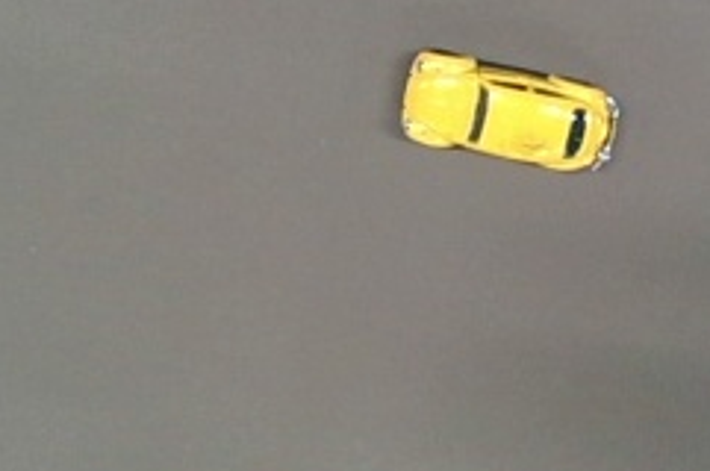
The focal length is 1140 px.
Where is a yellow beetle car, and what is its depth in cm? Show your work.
Pixel: (531, 119)
Opposite edges: (404, 92), (615, 134)
Apparent span = √((615 − 404)² + (134 − 92)²) = 215 px
Real span ≈ 10.9 cm
Distance = focal length × real span / apparent span = 1140 × 10.9 / 215 = 57.8 cm
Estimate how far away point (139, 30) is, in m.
0.59
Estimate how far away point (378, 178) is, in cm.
61.0
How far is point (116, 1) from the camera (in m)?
0.59
